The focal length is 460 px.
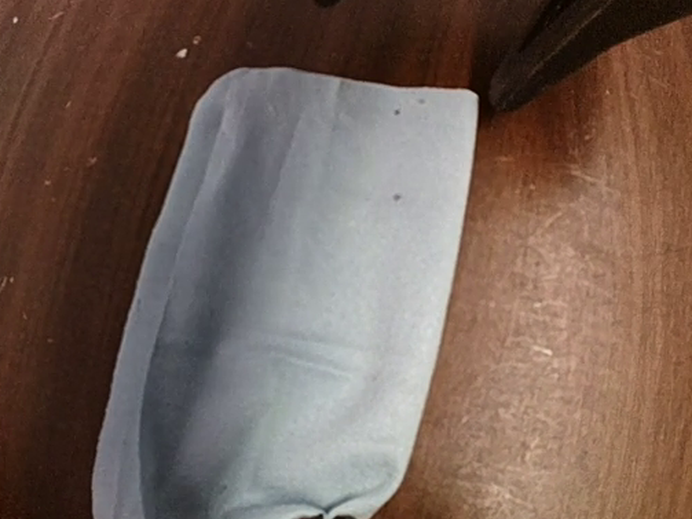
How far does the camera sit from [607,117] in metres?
0.113

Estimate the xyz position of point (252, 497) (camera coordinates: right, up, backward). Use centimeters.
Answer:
(-2.0, -5.3, -9.2)

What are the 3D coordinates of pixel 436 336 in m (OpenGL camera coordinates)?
(0.020, -0.017, -0.099)

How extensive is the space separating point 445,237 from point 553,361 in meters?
0.038

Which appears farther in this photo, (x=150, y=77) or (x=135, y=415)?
(x=150, y=77)

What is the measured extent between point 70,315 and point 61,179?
41mm

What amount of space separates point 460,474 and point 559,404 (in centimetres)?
2.8

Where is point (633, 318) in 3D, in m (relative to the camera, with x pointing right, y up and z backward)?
(0.072, -0.013, -0.100)

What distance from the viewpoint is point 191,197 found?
11.1cm

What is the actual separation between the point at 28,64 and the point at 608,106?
0.189m

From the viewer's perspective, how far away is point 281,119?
114 millimetres

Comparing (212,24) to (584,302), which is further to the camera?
(212,24)

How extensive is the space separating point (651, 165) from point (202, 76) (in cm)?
12.8

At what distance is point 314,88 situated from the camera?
117mm

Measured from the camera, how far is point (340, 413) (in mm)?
96

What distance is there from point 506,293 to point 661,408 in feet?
0.169

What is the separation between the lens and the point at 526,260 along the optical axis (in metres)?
0.104

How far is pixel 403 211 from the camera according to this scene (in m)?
0.106

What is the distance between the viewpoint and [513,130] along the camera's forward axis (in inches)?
4.44

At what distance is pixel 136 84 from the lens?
0.400ft
